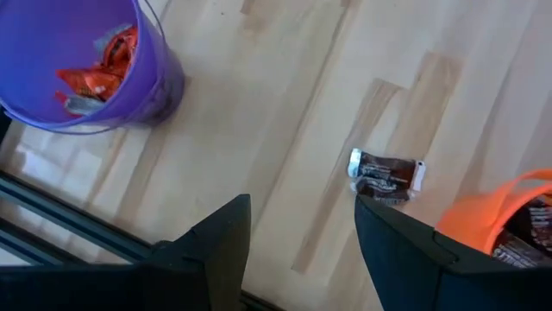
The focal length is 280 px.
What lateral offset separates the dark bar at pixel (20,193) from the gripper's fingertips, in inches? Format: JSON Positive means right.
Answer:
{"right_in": -13}
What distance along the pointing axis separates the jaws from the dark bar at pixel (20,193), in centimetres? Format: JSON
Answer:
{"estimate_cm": 20}
